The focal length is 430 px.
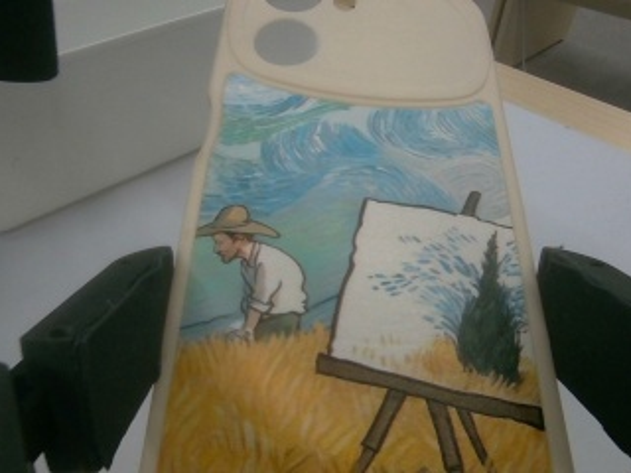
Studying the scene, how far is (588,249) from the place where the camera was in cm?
24.4

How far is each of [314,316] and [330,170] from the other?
0.031 meters

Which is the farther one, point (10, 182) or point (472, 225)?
point (10, 182)

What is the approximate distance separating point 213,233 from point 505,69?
0.438 m

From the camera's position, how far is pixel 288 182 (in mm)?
87

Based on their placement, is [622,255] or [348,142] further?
[622,255]

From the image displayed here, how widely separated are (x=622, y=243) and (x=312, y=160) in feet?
0.781

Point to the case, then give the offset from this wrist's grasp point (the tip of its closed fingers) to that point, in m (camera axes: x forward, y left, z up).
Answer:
(361, 257), offset (-0.033, 0.000, 0.003)

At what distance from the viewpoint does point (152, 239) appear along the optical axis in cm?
26.0

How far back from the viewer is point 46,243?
26.1 centimetres

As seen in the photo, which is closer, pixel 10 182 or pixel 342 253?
pixel 342 253

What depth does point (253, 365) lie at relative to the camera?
72 millimetres

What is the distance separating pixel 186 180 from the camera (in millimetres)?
297

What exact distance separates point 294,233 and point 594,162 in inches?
11.63

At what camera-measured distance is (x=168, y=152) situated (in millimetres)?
299

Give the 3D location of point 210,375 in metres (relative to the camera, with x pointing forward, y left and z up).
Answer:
(0.073, 0.018, -0.024)

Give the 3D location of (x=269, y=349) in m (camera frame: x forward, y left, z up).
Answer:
(0.073, 0.008, -0.019)

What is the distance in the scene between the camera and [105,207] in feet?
0.919
